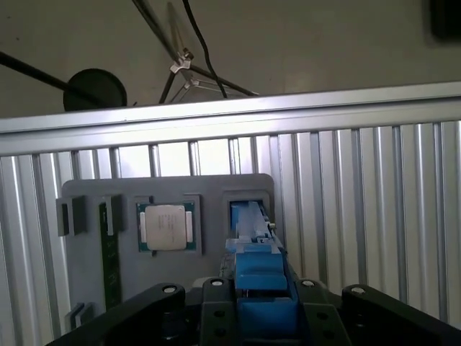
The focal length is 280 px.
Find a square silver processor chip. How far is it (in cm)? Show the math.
Position in the image: (166, 220)
Edge pixels: (166, 205), (166, 249)
Apparent size = 249 - 205 = 44 px
Real size ≈ 4.2 cm
Depth = focal length × real size / apparent size = 280 × 4.2 / 44 = 26.7 cm
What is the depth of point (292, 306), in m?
0.093
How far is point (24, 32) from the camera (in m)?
1.075
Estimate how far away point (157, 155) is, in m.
0.279
